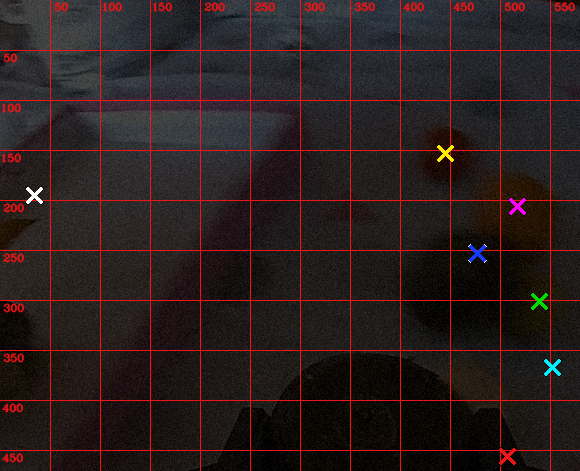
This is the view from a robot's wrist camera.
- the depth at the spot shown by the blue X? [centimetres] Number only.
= 19.8
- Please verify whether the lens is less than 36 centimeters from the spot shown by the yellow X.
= yes
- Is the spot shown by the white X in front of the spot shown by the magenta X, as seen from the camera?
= no
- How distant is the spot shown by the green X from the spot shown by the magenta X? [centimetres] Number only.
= 4.5
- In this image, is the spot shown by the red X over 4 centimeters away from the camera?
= yes
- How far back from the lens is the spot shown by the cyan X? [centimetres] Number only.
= 18.9
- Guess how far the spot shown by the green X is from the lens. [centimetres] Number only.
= 18.8
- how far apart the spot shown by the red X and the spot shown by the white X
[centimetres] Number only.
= 33.0
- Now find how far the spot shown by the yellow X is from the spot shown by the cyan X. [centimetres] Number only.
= 12.2
